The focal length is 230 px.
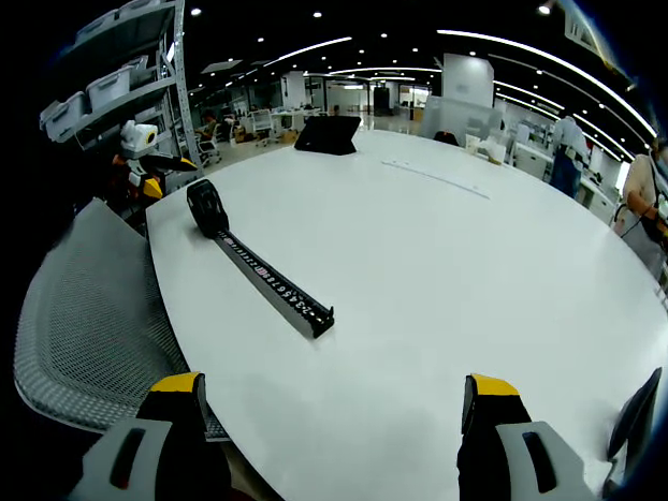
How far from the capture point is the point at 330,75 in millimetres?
5079

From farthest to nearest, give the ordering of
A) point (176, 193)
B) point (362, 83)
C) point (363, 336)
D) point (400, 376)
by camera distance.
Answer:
1. point (362, 83)
2. point (176, 193)
3. point (363, 336)
4. point (400, 376)

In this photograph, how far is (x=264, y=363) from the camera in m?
0.166

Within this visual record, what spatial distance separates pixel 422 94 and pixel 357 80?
1904mm

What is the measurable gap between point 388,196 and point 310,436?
356 mm

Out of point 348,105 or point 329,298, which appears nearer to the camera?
point 329,298

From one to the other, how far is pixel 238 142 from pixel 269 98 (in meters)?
1.873

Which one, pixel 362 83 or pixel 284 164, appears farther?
pixel 362 83

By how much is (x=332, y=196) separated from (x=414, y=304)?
9.57 inches

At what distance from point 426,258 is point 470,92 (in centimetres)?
487.0

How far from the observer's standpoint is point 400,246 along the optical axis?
273 millimetres

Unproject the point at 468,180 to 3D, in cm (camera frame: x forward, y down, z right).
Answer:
(44.2, -16.6, 31.0)

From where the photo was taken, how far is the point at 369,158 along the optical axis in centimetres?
55.3

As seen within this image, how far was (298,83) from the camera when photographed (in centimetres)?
508.2

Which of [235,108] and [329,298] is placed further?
[235,108]

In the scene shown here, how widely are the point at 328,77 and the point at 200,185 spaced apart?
22.367 ft

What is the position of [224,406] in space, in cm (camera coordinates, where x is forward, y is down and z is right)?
(13.4, 12.2, -8.7)

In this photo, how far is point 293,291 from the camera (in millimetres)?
220

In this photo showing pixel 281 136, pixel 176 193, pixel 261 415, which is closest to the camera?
pixel 261 415

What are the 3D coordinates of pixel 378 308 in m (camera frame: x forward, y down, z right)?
(0.205, 0.054, 0.042)

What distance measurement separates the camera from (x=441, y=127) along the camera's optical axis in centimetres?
99.1

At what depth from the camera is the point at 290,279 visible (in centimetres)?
24.0

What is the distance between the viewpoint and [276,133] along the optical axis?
14.292 feet
